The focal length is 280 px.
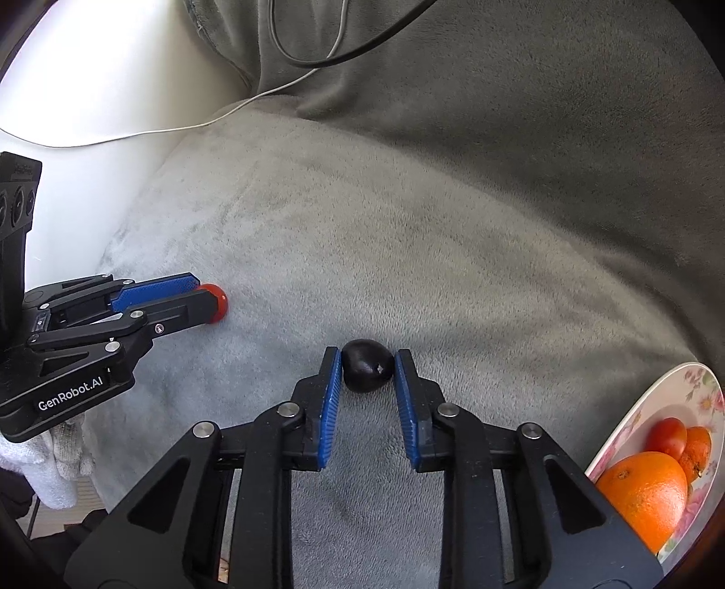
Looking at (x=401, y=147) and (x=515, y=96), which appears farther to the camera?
(x=401, y=147)

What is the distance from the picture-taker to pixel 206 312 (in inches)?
5.25

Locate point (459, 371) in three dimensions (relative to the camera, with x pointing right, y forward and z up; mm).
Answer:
(47, 126, -41)

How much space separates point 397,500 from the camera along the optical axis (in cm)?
10.9

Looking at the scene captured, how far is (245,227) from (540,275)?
0.185 meters

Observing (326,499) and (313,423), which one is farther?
(326,499)

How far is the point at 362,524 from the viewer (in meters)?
0.107

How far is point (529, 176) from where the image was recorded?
5.93 inches

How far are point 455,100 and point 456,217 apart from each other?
0.258ft

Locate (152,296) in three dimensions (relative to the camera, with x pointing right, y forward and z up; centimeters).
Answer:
(-12.4, 13.0, -0.6)

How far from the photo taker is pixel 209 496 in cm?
4.5

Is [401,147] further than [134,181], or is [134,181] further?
[134,181]

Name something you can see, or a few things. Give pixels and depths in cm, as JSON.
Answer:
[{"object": "grey plush sofa cushion", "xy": [408, 253], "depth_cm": 14.8}, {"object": "dark plum", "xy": [367, 364], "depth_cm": 11.8}]

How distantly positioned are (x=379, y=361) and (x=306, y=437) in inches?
2.23

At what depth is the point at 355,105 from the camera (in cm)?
20.4

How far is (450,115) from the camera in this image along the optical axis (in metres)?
0.154

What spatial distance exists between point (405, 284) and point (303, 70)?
21.6 cm

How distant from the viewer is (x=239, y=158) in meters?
0.204
